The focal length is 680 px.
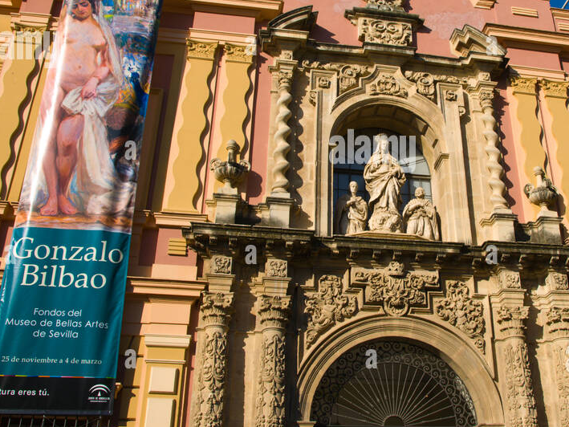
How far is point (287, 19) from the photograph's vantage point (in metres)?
13.2

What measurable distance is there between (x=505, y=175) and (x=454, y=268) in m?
2.41

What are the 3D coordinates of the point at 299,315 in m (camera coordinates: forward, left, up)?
(10.97, -0.26, -1.63)

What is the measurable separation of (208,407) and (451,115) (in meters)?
7.26

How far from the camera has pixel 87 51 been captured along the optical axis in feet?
39.8

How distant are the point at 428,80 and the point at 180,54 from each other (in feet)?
16.1

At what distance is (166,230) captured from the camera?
11.5 metres

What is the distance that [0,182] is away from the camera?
452 inches

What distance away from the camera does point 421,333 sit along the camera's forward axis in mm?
11027

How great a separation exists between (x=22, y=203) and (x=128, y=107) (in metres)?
2.29

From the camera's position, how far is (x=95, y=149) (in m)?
11.4

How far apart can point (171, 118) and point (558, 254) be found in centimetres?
729

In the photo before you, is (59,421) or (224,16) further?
(224,16)

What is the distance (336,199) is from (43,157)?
5.10 metres

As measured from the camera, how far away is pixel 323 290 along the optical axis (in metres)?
11.2

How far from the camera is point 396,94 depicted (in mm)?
13355

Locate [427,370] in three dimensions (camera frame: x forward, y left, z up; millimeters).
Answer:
(11114, -2366, -2595)

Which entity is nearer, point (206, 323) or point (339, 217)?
point (206, 323)

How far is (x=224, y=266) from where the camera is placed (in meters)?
10.9

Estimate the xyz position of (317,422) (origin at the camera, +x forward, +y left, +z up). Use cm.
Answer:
(1042, -52, -316)

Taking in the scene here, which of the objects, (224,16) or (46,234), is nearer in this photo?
(46,234)
